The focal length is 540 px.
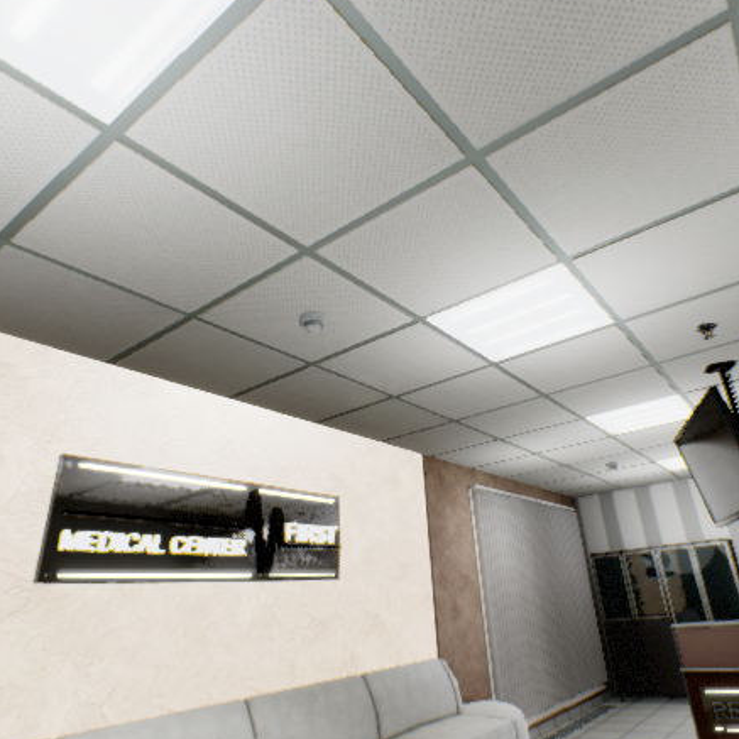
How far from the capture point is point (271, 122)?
2061 millimetres

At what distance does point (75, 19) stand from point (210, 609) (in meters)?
3.65

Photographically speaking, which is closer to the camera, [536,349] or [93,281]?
[93,281]

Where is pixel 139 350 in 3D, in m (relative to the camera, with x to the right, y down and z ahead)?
(-1.53, -0.13, 3.80)

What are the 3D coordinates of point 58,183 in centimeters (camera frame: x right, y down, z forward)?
(-129, -78, 237)

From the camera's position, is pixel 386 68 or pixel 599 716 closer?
pixel 386 68

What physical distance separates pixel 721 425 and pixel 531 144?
9.34 feet

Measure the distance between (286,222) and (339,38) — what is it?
973mm

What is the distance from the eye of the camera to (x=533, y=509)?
8.45 meters

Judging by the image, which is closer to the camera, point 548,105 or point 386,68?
point 386,68

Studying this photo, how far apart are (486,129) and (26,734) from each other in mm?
3788

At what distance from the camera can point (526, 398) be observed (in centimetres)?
498

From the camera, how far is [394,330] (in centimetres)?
367

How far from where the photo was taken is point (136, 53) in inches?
71.1

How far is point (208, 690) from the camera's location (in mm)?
3879

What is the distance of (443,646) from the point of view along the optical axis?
233 inches

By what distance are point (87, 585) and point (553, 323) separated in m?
3.39

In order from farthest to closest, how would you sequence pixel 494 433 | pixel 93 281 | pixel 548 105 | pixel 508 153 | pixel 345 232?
pixel 494 433 → pixel 93 281 → pixel 345 232 → pixel 508 153 → pixel 548 105

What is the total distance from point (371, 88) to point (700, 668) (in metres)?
6.62

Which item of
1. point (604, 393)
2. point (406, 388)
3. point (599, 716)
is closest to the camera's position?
point (406, 388)

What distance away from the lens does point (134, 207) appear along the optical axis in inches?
97.8

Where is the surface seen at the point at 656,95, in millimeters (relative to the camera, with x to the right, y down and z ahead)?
(1099, -1046, 1942)

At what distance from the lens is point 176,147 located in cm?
217
